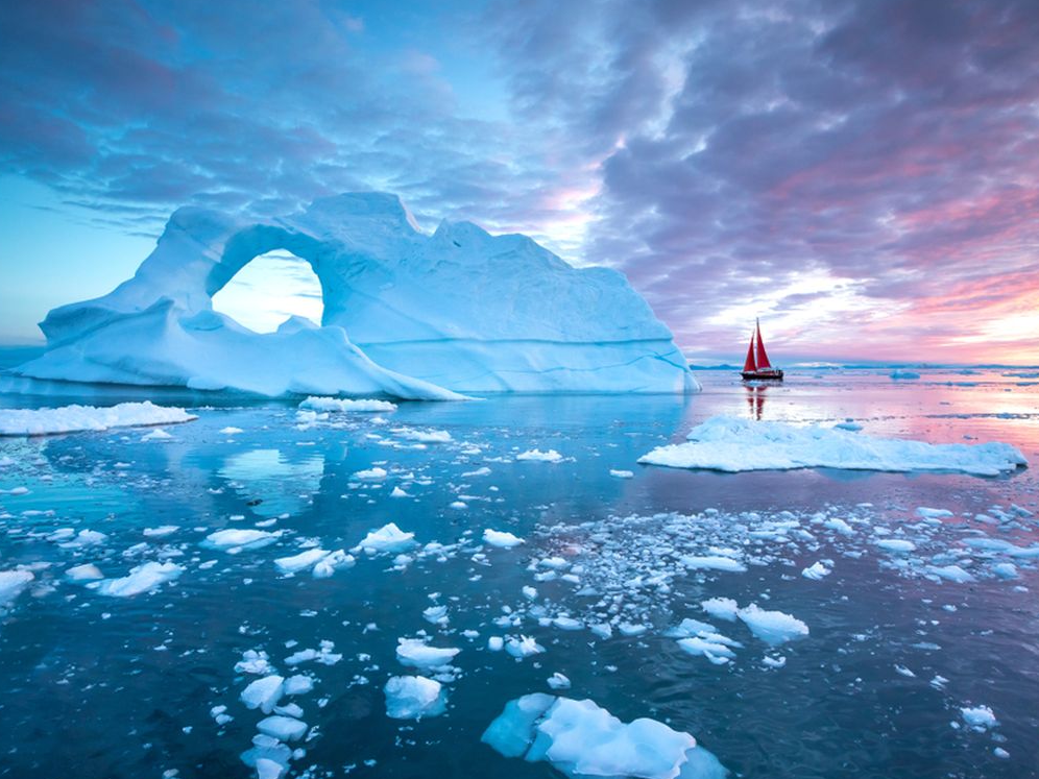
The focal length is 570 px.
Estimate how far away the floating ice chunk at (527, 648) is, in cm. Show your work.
Endpoints: (505, 651), (542, 645)
Physical span ≈ 19.1 cm
Span in the image = √((542 − 505)² + (651 − 645)²) = 37 px
Distance from the camera = focal length × physical span / span in the image = 570 × 19.1 / 37 = 294.2 cm
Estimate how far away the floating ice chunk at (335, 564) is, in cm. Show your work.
Endpoints: (311, 574), (352, 554)
Physical span ≈ 32.9 cm
Span in the image = √((352 − 311)² + (574 − 554)²) = 46 px
Distance from the camera = focal length × physical span / span in the image = 570 × 32.9 / 46 = 407.7 cm
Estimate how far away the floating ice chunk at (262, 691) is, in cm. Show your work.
Endpoints: (240, 694), (283, 693)
Physical span ≈ 19.0 cm
Span in the image = √((283 − 240)² + (694 − 693)²) = 43 px
Distance from the camera = focal length × physical span / span in the image = 570 × 19.0 / 43 = 251.9 cm
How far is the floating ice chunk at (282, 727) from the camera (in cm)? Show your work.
Endpoints: (259, 721), (304, 734)
Physical span ≈ 18.7 cm
Span in the image = √((304 − 259)² + (734 − 721)²) = 47 px
Distance from the camera = focal length × physical span / span in the image = 570 × 18.7 / 47 = 226.8 cm
